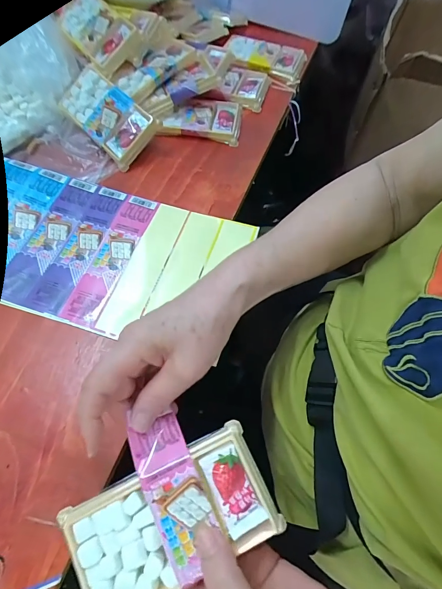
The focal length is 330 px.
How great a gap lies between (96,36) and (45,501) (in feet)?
1.801

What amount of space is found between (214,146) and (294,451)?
0.388 meters

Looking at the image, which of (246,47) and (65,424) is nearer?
(65,424)

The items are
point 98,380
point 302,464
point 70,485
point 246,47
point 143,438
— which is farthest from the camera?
point 246,47

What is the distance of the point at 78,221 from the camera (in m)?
0.386

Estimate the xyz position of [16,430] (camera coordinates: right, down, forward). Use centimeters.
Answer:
(-17.7, 11.8, 28.5)

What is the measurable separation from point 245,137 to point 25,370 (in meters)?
0.404

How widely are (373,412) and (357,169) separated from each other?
0.746ft

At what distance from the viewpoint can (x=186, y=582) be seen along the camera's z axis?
0.210 m

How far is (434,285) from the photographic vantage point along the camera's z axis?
203 millimetres

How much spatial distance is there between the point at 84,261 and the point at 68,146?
0.603 feet

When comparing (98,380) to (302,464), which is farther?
(302,464)

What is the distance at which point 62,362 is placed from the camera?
0.315m

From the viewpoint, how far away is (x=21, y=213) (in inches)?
15.26

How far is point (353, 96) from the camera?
113.3 cm

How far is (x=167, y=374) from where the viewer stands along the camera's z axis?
23.0 centimetres

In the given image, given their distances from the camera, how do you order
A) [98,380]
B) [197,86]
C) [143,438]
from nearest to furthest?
[98,380]
[143,438]
[197,86]

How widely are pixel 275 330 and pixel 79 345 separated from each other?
375mm

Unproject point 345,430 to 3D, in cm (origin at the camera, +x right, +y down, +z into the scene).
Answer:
(9.4, 10.3, 24.8)

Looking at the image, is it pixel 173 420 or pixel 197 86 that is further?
pixel 197 86

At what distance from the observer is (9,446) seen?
0.279 meters

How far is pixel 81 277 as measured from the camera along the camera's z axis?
1.158ft

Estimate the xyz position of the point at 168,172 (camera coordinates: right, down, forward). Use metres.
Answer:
(-0.069, -0.159, 0.430)
